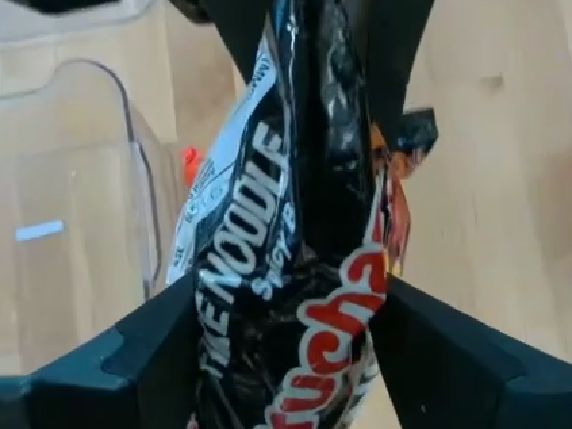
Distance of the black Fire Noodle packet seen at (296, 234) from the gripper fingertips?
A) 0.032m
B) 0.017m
A
